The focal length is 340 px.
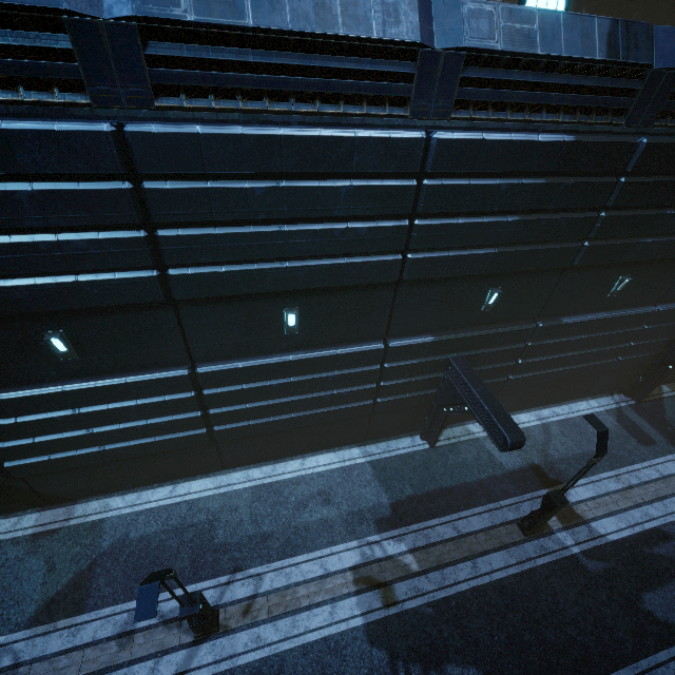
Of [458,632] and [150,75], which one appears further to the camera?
[458,632]

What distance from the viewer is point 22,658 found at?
9195 millimetres

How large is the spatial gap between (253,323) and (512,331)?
30.0 ft

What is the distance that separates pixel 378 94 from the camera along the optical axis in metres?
6.86

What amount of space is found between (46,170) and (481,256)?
9.98 m

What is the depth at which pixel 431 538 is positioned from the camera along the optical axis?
1213 centimetres

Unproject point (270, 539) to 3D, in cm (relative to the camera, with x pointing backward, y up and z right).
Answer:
(-1178, -705, -234)

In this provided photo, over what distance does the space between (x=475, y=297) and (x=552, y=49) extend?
243 inches

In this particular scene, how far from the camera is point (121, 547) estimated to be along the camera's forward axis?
11312mm

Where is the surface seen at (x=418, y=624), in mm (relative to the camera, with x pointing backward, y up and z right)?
(-10242, -8722, 2449)

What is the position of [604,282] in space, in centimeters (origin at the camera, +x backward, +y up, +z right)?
(-1216, 199, 963)

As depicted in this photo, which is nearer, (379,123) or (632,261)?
(379,123)

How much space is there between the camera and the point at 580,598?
1101 cm

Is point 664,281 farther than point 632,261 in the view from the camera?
Yes

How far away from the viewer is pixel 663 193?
9922 millimetres

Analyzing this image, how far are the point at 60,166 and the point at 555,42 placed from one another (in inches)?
403

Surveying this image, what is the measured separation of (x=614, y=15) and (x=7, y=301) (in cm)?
2911

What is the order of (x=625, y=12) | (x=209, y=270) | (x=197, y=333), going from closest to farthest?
(x=209, y=270), (x=197, y=333), (x=625, y=12)

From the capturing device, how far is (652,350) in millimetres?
15938

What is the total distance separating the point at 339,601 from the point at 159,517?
6854mm

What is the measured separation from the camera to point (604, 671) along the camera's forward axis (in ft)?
31.8

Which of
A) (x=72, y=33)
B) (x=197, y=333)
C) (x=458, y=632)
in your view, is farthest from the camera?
(x=458, y=632)

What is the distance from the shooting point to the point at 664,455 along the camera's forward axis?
1542cm
